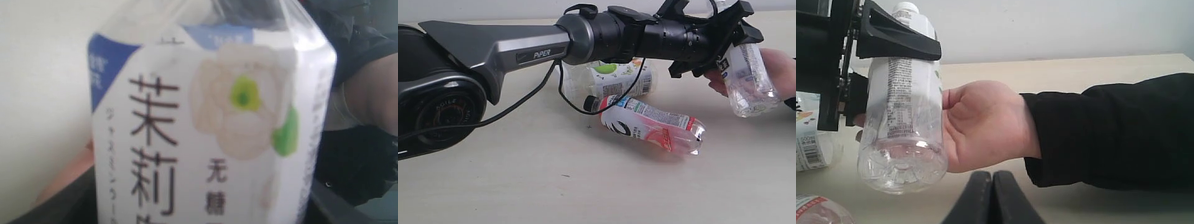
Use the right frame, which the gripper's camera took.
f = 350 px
TCP approach distance the black sleeve located at (1118, 131)	0.163 m
lateral correction for the black sleeve located at (1118, 131)	Right
